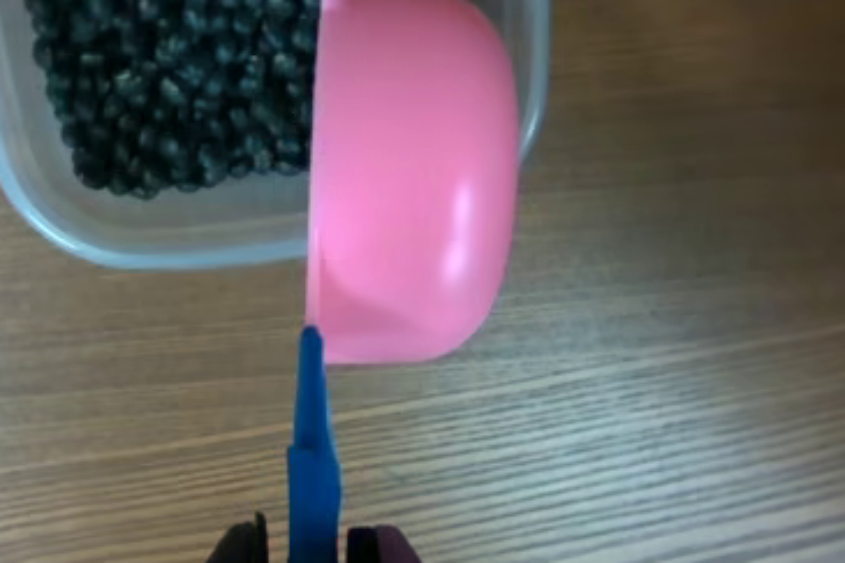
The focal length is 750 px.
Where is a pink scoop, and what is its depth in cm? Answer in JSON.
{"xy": [415, 86], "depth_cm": 14.7}
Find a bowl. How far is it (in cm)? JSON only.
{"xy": [107, 237], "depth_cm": 21.5}
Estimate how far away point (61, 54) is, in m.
0.228
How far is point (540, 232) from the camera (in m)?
0.321
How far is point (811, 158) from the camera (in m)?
0.334
